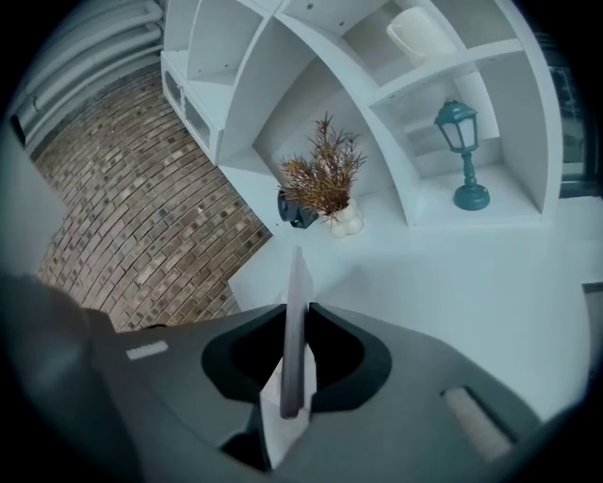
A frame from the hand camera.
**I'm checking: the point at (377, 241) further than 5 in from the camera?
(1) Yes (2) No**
1

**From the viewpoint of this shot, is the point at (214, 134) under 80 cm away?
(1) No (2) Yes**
2

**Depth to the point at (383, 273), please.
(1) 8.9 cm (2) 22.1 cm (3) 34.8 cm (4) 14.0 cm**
2

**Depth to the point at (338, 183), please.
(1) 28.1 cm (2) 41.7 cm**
1

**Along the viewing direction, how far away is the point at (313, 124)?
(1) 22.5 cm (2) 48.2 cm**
2

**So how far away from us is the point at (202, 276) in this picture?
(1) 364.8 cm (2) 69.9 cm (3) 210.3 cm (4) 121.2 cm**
2

